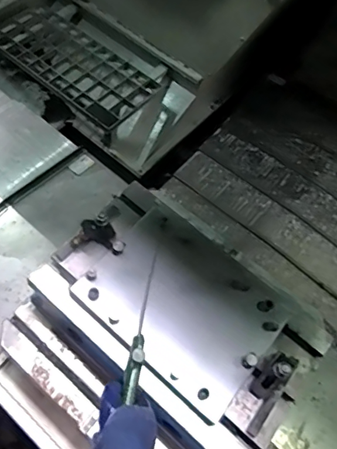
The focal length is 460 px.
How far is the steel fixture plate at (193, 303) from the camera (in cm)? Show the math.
Endpoints: (105, 254), (244, 381)
Physical size ≈ 41.5 cm
Apparent size = √((244 - 105)² + (381 - 254)²) = 188 px
Distance = focal length × physical size / apparent size = 460 × 41.5 / 188 = 101.5 cm
